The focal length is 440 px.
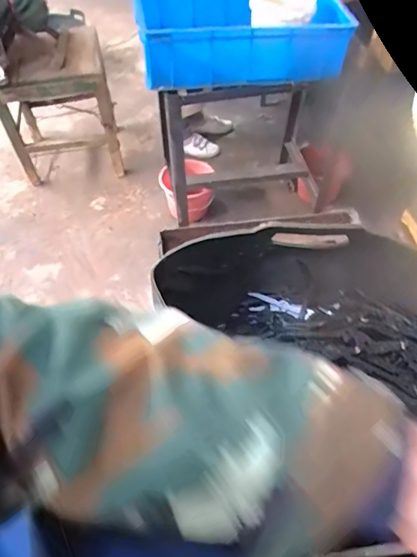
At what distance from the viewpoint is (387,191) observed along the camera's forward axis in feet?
5.22

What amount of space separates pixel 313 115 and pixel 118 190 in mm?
882

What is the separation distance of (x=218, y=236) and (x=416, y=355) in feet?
0.90

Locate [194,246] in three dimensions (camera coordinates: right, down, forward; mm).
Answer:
(-17, -40, 554)

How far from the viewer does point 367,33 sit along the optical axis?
1.51m

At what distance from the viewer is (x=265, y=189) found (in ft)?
6.22

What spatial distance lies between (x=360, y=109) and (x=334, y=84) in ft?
0.44

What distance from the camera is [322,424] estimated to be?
0.18 m

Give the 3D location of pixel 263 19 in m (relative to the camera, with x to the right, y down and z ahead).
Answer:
(0.144, -0.677, 1.157)

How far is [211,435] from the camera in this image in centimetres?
19.2

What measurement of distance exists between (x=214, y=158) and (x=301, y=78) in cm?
104.2

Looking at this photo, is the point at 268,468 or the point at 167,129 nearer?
the point at 268,468

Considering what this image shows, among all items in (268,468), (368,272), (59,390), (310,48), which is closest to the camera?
(268,468)

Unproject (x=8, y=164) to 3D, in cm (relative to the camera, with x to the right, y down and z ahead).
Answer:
(-98.2, -55.8, 216.2)

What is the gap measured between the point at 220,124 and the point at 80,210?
78.9 centimetres

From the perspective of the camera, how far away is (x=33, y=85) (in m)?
1.57

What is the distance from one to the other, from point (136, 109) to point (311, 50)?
4.769ft

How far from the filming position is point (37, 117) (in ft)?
7.09

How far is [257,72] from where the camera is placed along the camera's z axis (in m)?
1.12

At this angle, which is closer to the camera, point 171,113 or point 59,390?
point 59,390

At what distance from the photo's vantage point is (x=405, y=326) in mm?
557

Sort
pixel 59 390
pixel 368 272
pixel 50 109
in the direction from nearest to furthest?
1. pixel 59 390
2. pixel 368 272
3. pixel 50 109

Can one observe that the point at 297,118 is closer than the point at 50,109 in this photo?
Yes
